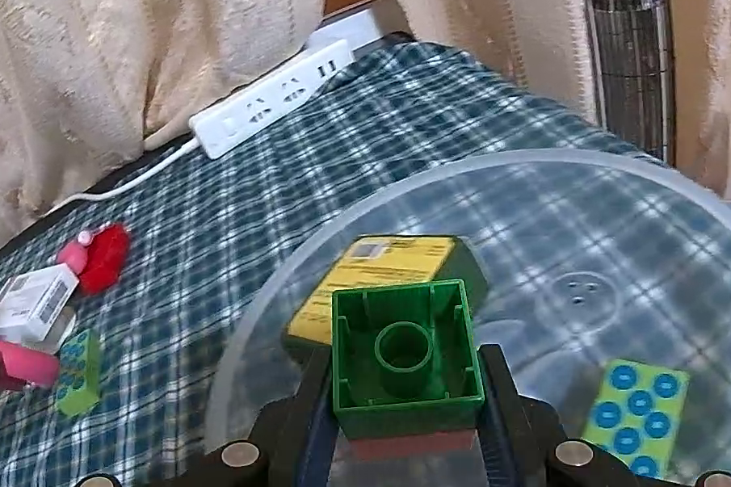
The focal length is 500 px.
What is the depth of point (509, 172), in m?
0.255
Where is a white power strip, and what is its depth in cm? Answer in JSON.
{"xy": [254, 107], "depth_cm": 47.0}
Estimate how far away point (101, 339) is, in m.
0.294
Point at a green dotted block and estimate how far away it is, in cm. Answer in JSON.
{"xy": [635, 414], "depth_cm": 14.4}
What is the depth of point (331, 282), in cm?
21.7
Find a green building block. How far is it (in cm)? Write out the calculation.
Location: (419, 355)
Edge pixels: (398, 285), (412, 434)
Apparent size = sqrt((412 - 398)^2 + (434 - 285)^2) = 150 px
True size ≈ 3.4 cm
Depth = focal length * true size / apparent size = 500 * 3.4 / 150 = 11.3 cm
